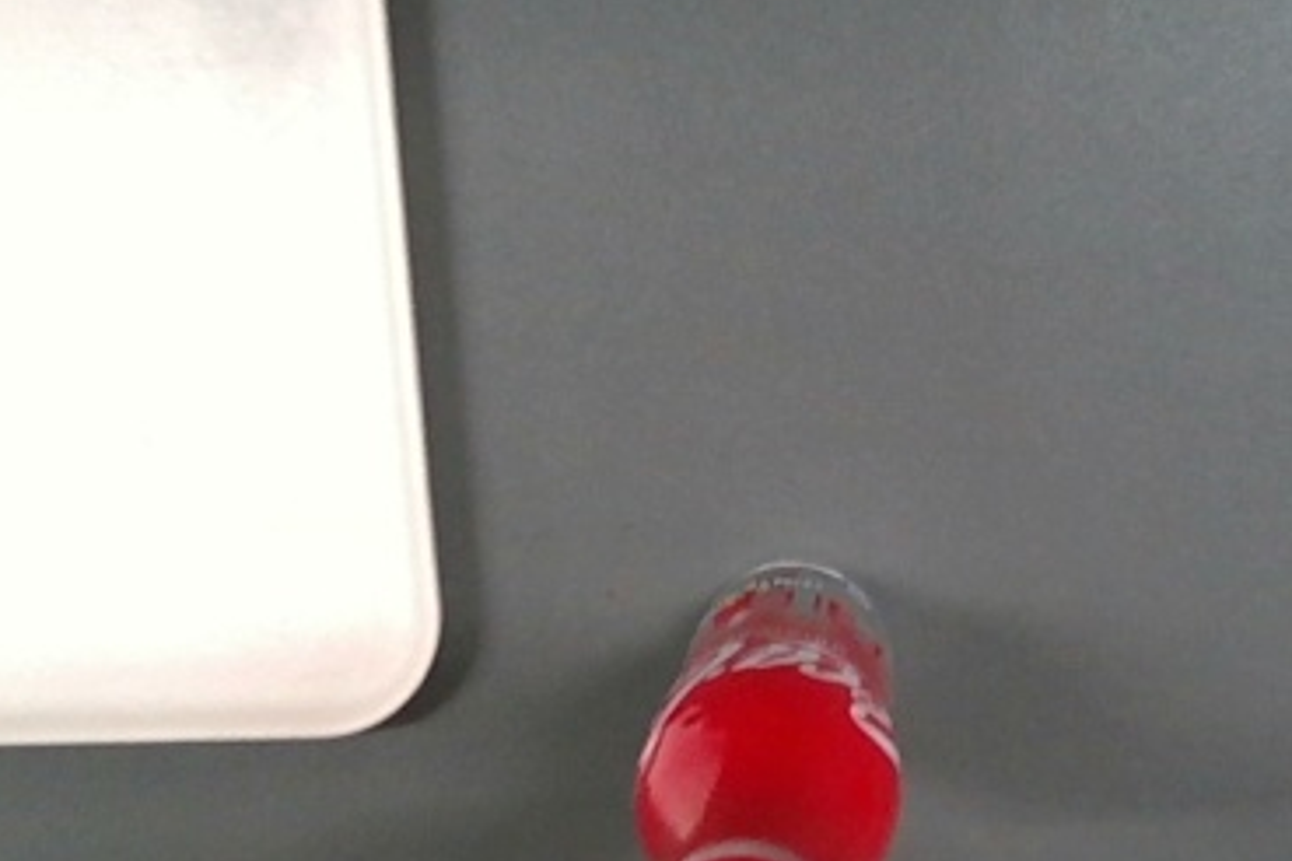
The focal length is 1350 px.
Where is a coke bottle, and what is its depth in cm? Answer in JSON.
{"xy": [768, 764], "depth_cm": 23.6}
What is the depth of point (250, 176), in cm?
33.9
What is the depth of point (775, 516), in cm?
35.8
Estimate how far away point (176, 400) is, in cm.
35.0
